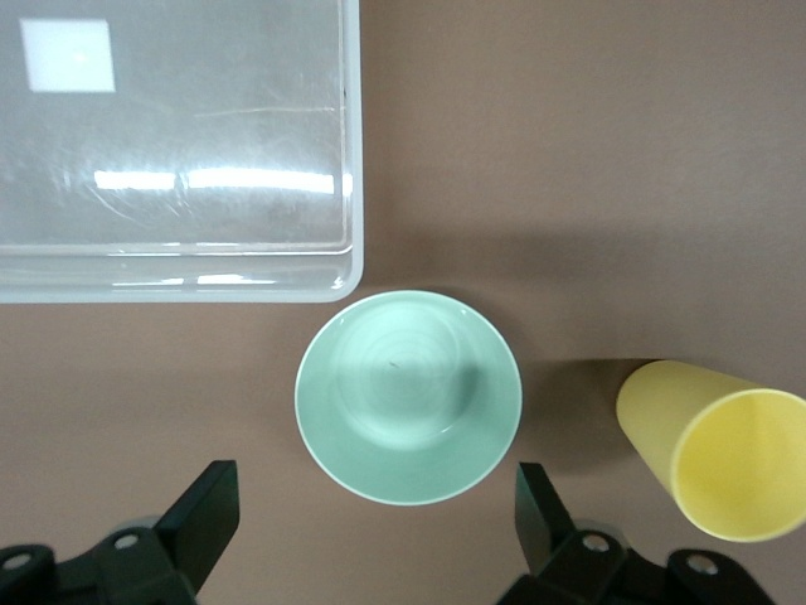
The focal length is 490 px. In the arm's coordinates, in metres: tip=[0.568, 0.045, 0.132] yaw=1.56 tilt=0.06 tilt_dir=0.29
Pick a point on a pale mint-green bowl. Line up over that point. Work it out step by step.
Pale mint-green bowl: at (409, 378)
Going straight down, the gripper lands at: (386, 378)
Offset right in the picture ≈ 0.014 m
Offset up in the picture ≈ -0.001 m
Picture right, in the arm's axes = (cos(yaw), sin(yaw)) = (cos(1.56), sin(1.56)) = (0.011, 1.000)
Picture up, in the arm's axes = (-sin(yaw), cos(yaw)) = (-1.000, 0.011)
Move = offset right · picture right + offset up · picture up = 0.014 · (0.011, 1.000) + (-0.001) · (-1.000, 0.011) = (0.001, 0.014) m
New position = tip + move = (0.568, 0.045) + (0.001, 0.014) = (0.569, 0.059) m
Distance to move = √(0.001² + 0.014²) = 0.014 m
Lined up to begin with (within 0.02 m)? 0.014 < 0.02, so yes
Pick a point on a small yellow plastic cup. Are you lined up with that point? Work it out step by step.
Small yellow plastic cup: at (720, 437)
Going straight down, the gripper lands at: (386, 378)
Offset right in the picture ≈ 0.193 m
Offset up in the picture ≈ -0.034 m
Picture right, in the arm's axes = (cos(yaw), sin(yaw)) = (cos(1.56), sin(1.56)) = (0.011, 1.000)
Picture up, in the arm's axes = (-sin(yaw), cos(yaw)) = (-1.000, 0.011)
Move = offset right · picture right + offset up · picture up = 0.193 · (0.011, 1.000) + (-0.034) · (-1.000, 0.011) = (0.036, 0.193) m
New position = tip + move = (0.568, 0.045) + (0.036, 0.193) = (0.604, 0.238) m
Distance to move = √(0.036² + 0.193²) = 0.196 m
Lined up (within 0.02 m)? 0.196 ≥ 0.02, so no
